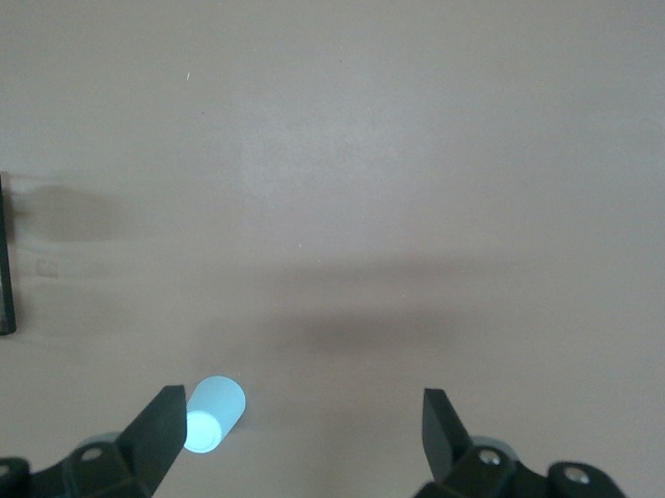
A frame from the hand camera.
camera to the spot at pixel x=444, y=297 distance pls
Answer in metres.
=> 0.546 metres.
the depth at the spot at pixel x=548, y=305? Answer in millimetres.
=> 544 millimetres.
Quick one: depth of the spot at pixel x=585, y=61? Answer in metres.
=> 0.501 metres.
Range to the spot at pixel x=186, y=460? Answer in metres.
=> 0.589 metres.
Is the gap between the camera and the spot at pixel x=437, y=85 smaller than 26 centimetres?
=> No.
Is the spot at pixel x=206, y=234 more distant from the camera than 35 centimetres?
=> Yes.
